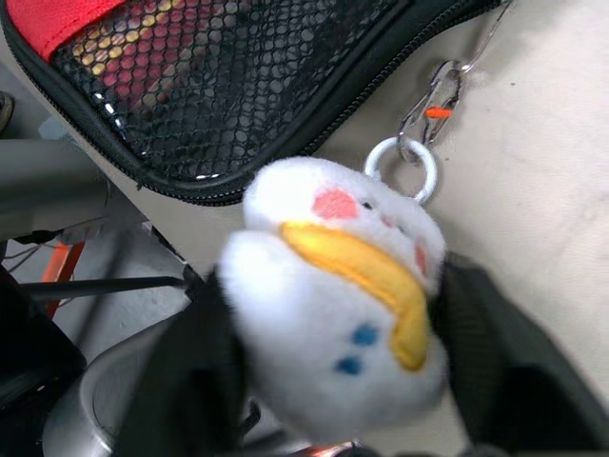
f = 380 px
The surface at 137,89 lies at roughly 111 mm from the camera.
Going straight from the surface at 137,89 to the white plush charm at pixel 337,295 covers 88 mm.
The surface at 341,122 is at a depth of 102 mm.
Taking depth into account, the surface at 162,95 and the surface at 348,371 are 92 mm apart.
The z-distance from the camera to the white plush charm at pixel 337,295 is 66 mm.
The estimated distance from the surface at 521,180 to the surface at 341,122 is 60 mm.
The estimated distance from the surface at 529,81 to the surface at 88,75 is 137 mm.
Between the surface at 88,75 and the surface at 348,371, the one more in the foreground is the surface at 348,371.
